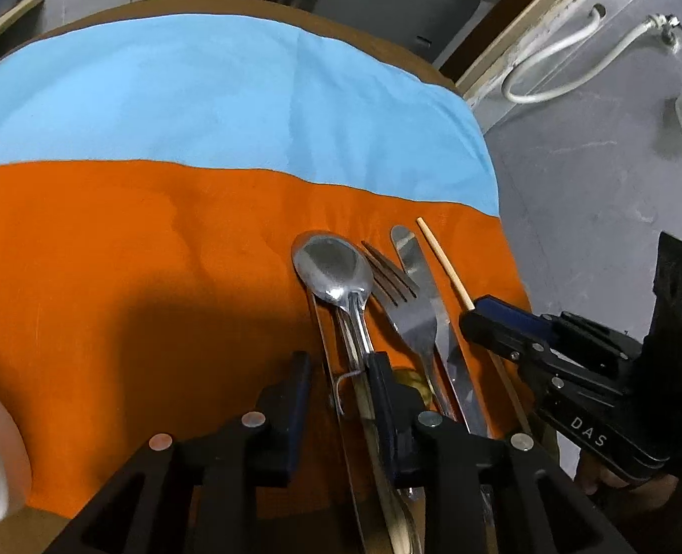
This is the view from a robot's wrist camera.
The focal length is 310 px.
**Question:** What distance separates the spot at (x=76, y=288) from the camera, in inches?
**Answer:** 3.3 in

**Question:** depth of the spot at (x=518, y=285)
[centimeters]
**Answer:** 20.6 cm

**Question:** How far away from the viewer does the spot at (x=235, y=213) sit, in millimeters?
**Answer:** 125 mm

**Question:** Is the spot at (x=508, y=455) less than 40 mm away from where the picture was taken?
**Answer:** no

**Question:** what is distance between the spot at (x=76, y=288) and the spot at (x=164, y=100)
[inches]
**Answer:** 4.1 in

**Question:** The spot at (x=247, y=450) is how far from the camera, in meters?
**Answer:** 0.066 m

